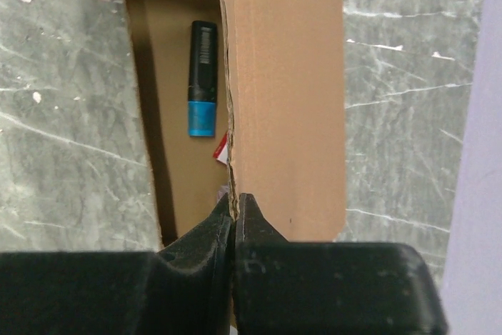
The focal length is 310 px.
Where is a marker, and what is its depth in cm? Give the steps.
Position in the image: (204, 35)
Opposite edges: (200, 136), (205, 22)
Apparent span = sqrt((205 - 200)^2 + (136 - 22)^2) = 114 px
Real span ≈ 10.8 cm
Depth = focal length * real span / apparent span = 310 * 10.8 / 114 = 29.4 cm
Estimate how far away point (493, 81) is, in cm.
45.7
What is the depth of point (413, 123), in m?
0.44
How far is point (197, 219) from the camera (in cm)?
32.6
